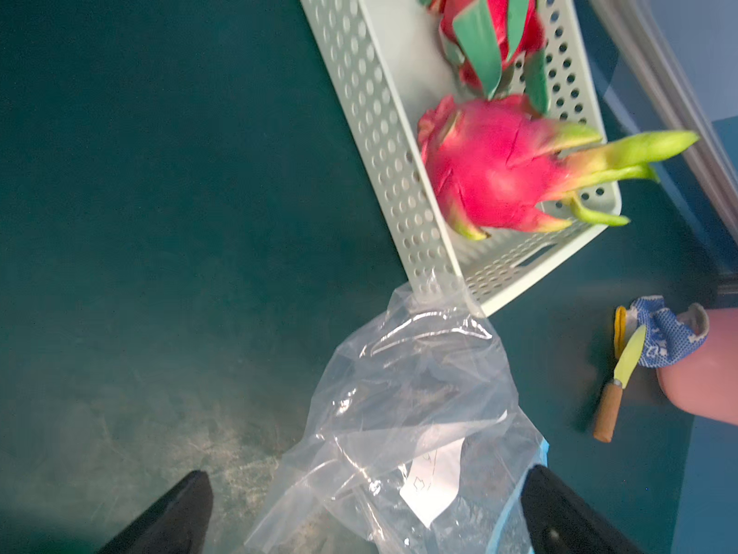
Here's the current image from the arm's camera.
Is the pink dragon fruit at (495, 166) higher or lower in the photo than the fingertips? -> higher
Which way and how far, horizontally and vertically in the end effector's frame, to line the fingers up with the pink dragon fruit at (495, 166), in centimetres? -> 10.6 cm right and 6.2 cm up
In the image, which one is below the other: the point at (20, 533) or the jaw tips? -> the point at (20, 533)
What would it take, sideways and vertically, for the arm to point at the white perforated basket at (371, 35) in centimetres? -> 0.5 cm right and 14.0 cm up
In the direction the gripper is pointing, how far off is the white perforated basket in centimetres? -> 19.5 cm
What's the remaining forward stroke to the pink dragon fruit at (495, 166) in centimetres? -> 20.5 cm
